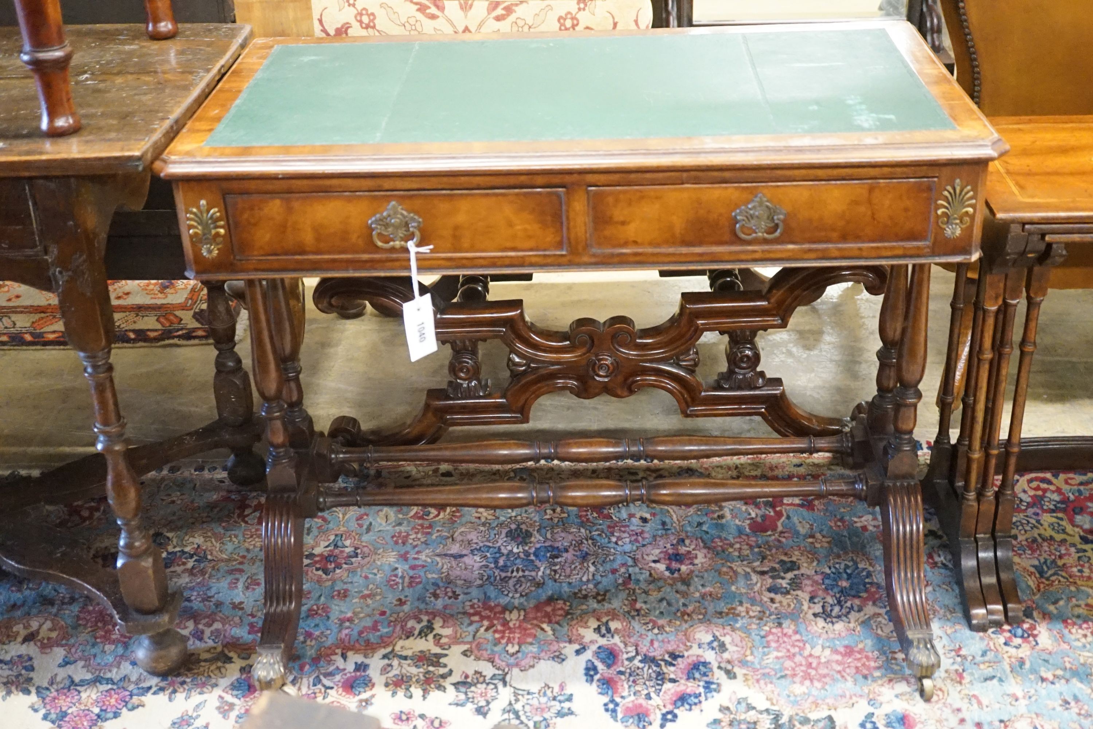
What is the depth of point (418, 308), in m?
1.958
